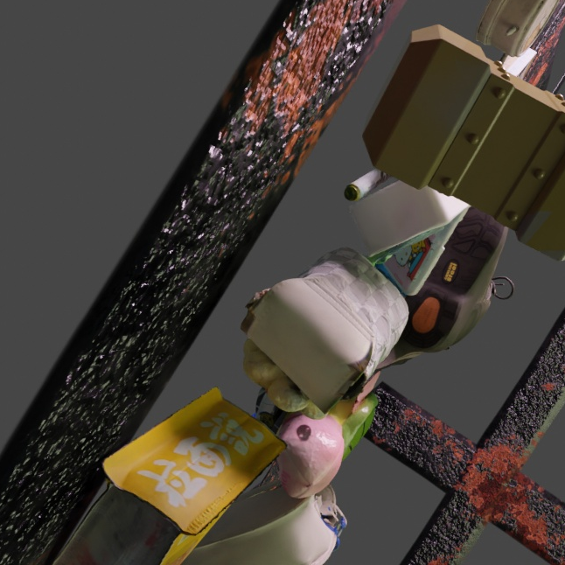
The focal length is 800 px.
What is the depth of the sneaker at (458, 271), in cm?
98.7
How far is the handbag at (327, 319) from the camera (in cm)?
70.7
